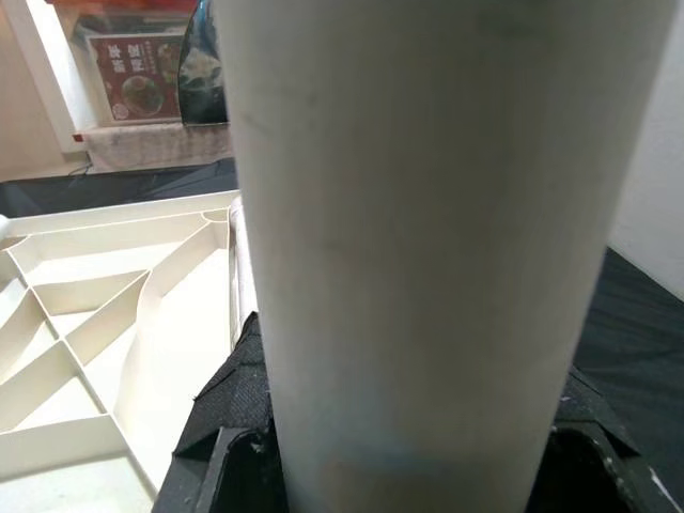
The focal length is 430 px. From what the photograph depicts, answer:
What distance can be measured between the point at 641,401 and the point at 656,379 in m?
0.027

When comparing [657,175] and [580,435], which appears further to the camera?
[657,175]

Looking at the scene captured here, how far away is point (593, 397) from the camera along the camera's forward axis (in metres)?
0.069

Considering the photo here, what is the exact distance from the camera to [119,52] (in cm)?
99.0

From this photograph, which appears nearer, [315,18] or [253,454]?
[315,18]

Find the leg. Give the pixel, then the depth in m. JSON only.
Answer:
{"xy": [428, 214], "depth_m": 0.044}

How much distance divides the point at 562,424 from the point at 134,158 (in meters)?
1.174

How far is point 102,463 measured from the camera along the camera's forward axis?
250 mm

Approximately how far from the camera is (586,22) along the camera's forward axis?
1.48 inches

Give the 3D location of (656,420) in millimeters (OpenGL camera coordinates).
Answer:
(198, -104, -274)

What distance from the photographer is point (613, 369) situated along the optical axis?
0.312m

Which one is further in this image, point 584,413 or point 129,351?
point 129,351

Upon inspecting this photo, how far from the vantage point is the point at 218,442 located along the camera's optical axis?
59 millimetres

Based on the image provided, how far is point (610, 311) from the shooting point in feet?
1.203

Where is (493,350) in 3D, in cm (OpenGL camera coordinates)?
(1.7, -1.1, -5.0)

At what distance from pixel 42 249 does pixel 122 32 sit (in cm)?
75.1

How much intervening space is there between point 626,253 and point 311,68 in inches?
19.63

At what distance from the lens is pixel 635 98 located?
0.043 m
